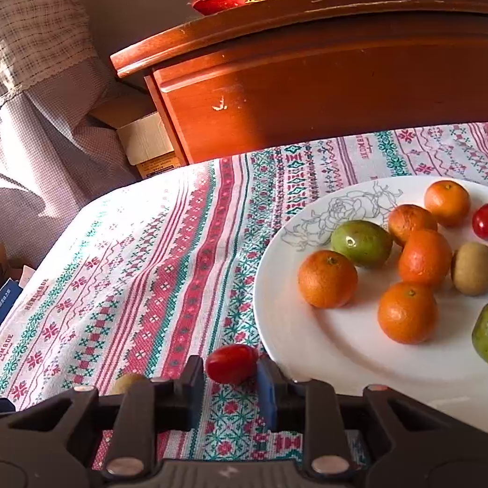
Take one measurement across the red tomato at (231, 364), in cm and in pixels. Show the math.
Real size ≈ 1.9 cm
Edges: (231, 345), (231, 384)
Size in pixels = 384 − 345 = 39 px
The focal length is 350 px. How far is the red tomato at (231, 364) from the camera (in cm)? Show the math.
Distance = focal length × real size / size in pixels = 350 × 1.9 / 39 = 17.1 cm
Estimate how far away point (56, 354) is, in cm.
22.2
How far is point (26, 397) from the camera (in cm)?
20.5
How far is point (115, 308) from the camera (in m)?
0.242
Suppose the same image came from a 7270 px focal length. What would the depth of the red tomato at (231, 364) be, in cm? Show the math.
Distance = focal length × real size / size in pixels = 7270 × 1.9 / 39 = 354.2 cm
